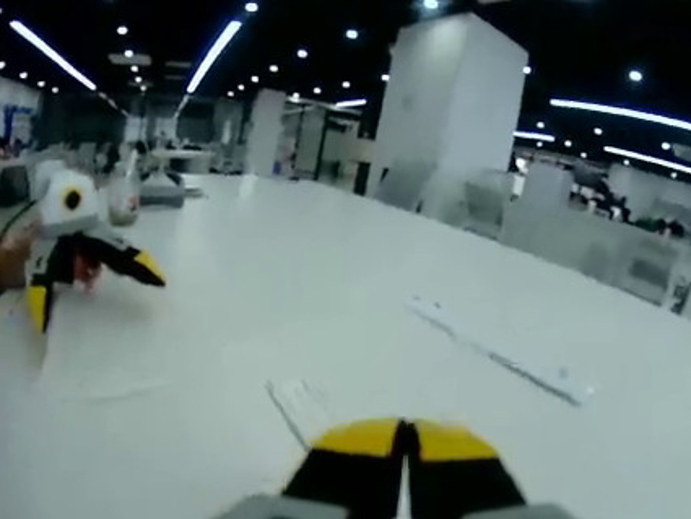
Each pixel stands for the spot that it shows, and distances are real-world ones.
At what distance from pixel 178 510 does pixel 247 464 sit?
5.8 centimetres

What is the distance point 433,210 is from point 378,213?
1716 millimetres

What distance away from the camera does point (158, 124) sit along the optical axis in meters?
5.000

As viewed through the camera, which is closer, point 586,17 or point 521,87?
point 586,17

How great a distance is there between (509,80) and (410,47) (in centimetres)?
105.2

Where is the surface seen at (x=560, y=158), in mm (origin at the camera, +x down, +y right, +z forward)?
(-1558, 3197, 4285)

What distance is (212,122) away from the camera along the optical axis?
548.4 centimetres

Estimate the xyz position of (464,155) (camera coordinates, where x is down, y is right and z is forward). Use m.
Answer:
(-0.926, 1.025, 2.790)

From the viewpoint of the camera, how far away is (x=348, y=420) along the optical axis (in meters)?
0.235

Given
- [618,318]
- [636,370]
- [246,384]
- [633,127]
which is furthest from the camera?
[633,127]

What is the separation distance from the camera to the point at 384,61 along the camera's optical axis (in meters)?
4.182

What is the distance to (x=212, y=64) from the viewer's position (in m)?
4.443

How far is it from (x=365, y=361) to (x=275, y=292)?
0.582ft

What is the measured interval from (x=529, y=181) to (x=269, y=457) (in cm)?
251.1

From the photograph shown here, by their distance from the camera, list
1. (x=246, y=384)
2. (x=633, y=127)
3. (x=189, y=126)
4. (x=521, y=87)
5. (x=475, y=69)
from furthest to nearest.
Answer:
(x=189, y=126) → (x=633, y=127) → (x=521, y=87) → (x=475, y=69) → (x=246, y=384)

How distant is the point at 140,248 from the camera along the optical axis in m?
0.508

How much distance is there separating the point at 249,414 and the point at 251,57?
18.086ft

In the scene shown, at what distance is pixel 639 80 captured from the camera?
242.4cm

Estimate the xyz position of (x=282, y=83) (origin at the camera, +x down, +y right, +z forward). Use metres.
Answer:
(-3.072, -1.220, 5.435)

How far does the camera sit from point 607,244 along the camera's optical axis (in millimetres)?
784

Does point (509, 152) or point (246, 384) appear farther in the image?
point (509, 152)

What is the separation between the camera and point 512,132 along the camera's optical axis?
304.7 cm
